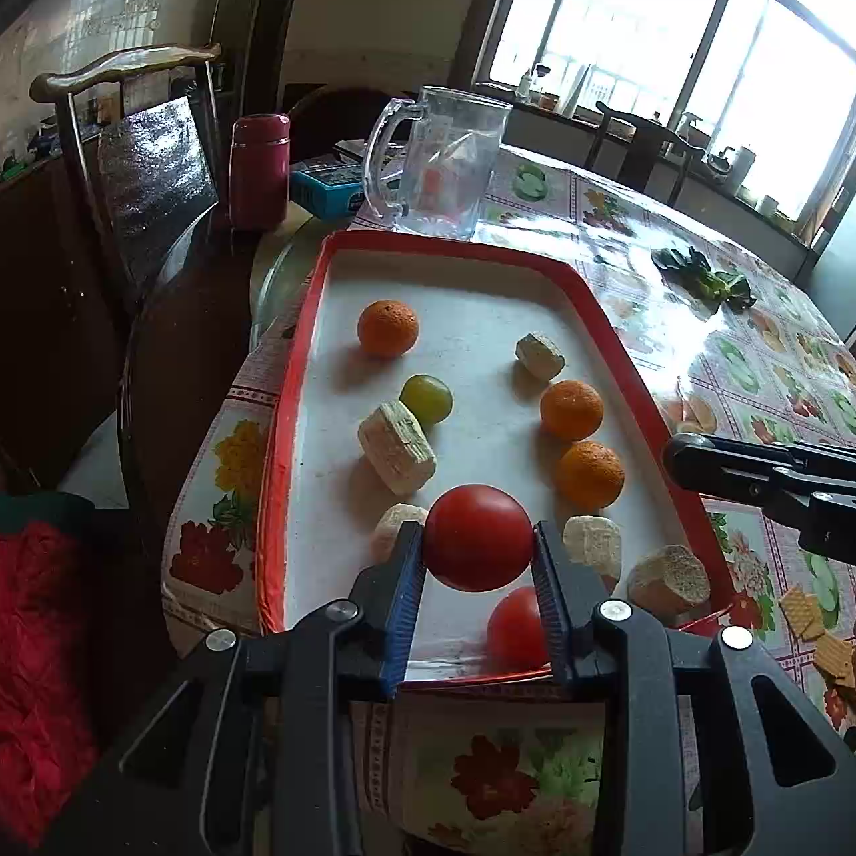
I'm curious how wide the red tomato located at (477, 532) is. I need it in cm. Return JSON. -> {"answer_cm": 3.1}
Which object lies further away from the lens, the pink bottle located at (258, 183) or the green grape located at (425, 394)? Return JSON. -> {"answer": "pink bottle"}
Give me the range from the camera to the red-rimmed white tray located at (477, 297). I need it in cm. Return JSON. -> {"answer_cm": 31.3}
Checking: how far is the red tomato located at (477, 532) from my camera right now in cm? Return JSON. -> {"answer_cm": 10.7}
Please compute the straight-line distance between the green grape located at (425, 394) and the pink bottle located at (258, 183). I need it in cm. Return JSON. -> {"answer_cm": 34.6}
